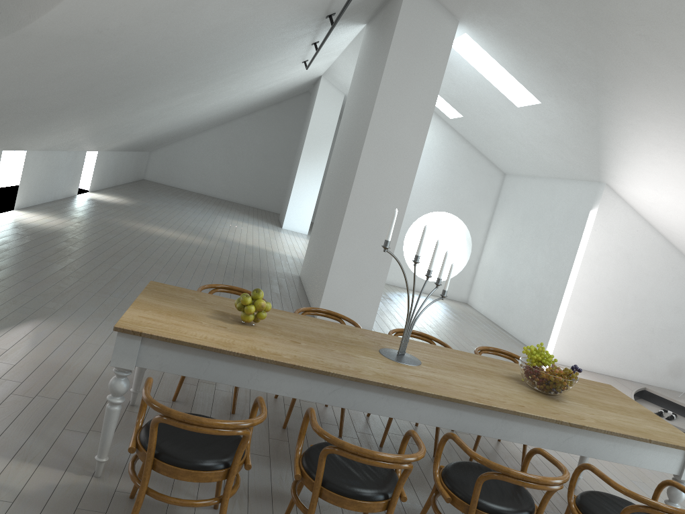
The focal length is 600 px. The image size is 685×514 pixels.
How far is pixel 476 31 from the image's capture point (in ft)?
22.2

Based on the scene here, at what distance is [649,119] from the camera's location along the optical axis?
5833 mm

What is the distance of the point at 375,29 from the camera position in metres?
8.19

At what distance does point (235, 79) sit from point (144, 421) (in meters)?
7.29

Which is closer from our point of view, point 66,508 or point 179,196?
point 66,508

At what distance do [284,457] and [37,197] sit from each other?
7.85m

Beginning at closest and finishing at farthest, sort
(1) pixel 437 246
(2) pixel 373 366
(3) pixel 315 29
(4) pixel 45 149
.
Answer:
(2) pixel 373 366
(1) pixel 437 246
(3) pixel 315 29
(4) pixel 45 149

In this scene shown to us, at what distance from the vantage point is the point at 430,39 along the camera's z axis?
6818mm

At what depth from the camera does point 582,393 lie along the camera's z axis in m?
3.94

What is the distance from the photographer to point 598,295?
27.6ft

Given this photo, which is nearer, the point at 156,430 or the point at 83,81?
the point at 156,430

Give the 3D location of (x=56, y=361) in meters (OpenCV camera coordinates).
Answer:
(-1.99, 0.72, 4.17)

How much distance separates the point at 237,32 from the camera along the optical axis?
6186 mm

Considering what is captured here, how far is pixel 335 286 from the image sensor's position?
7159 millimetres

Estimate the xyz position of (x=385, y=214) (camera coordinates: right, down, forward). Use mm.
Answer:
(517, -506, 7096)

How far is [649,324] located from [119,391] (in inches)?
312

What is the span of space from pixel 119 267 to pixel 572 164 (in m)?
6.26

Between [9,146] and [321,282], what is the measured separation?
4.46 meters

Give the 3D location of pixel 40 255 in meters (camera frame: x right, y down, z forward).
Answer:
(-3.42, -0.02, 6.74)

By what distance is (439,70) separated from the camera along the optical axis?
6.89 meters

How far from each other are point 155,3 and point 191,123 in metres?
11.1

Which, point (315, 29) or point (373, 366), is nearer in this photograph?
point (373, 366)

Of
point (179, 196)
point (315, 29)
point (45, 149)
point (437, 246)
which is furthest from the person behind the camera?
point (179, 196)
